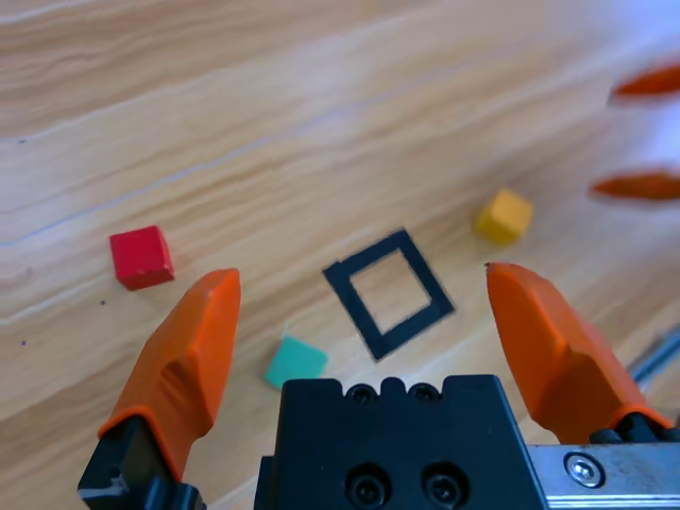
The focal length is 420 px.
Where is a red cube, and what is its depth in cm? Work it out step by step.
Location: (140, 257)
Opposite edges: (134, 229), (148, 287)
Span in pixels = sqrt((148 - 134)**2 + (287 - 229)**2) = 60 px
True span ~ 5.3 cm
Depth = focal length * true span / span in pixels = 420 * 5.3 / 60 = 37.1 cm
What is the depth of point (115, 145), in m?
0.42
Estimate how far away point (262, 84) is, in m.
0.47
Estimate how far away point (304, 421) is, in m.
0.07
